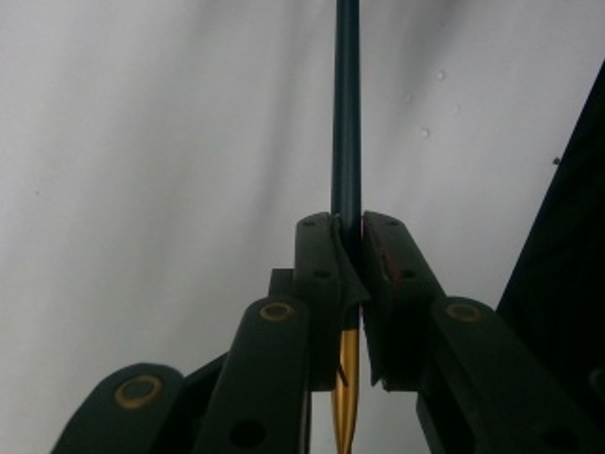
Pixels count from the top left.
camera depth of the thin dark-teal pen located at <345, 114>:
8.9 cm
the point at <188, 50> camera distance:
15.3 cm
nearer the camera, the point at <396, 256> or the point at <473, 212>:
the point at <396, 256>
distance from the point at <112, 252> to the thin dark-teal pen located at <345, 114>:
11.9 cm
the point at <72, 260> observed depth:
16.5 cm
depth of the point at <246, 103>:
15.6 cm
viewer distance to the point at <63, 381>:
17.3 cm
the point at <112, 252> depth:
16.5 cm
